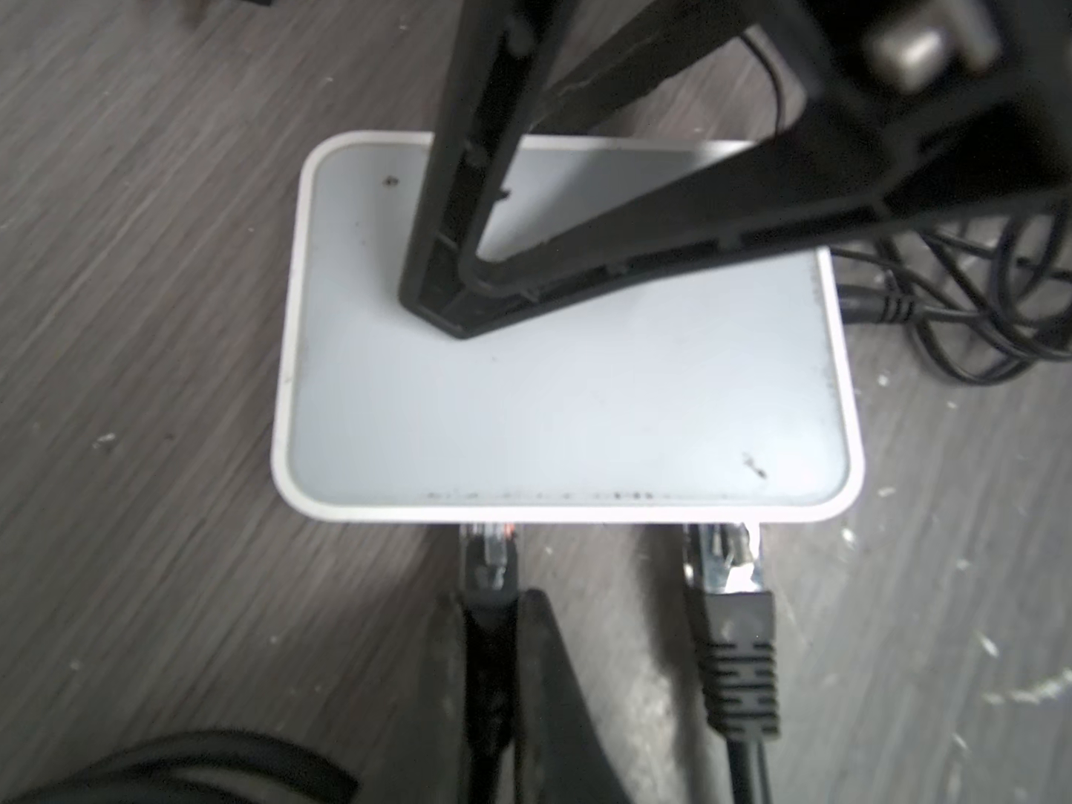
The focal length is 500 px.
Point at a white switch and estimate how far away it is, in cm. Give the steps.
Pixel: (566, 407)
Edges: (286, 325), (842, 336)
Span in pixels = √((842 - 286)² + (336 - 325)²) = 556 px
True span ≈ 10.9 cm
Depth = focal length × true span / span in pixels = 500 × 10.9 / 556 = 9.8 cm
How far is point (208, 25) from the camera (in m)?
0.130
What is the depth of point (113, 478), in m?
0.105
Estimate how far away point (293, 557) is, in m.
0.102
